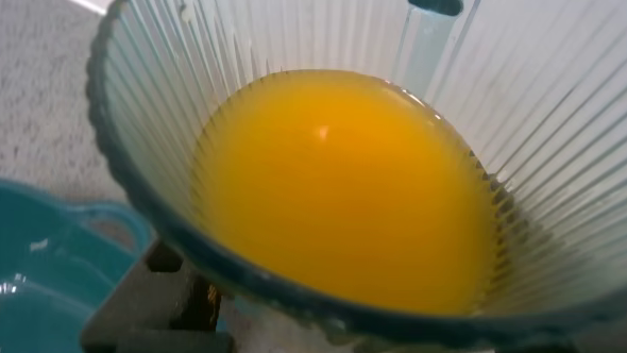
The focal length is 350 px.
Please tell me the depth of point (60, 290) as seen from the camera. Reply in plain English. 23 centimetres.
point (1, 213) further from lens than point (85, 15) no
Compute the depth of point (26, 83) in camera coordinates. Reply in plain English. 31 centimetres, roughly.
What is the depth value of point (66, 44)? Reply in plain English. It's 35 centimetres away.
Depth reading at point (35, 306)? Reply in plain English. It's 22 centimetres away.
